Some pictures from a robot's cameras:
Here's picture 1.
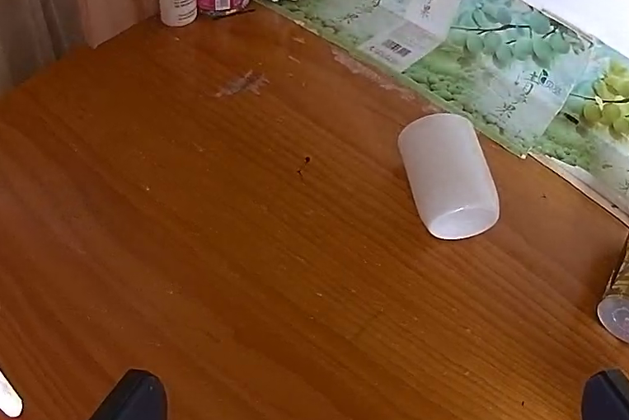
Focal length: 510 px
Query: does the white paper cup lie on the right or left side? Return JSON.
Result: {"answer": "right"}
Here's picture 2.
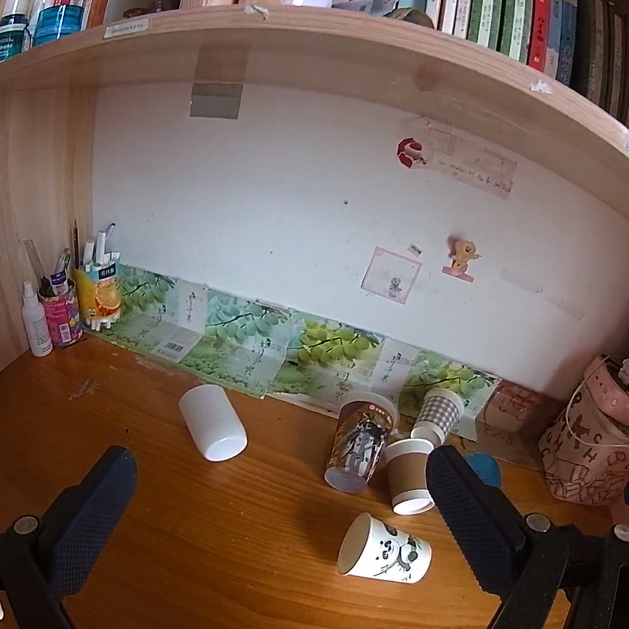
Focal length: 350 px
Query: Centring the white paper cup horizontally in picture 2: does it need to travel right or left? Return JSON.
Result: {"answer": "right"}
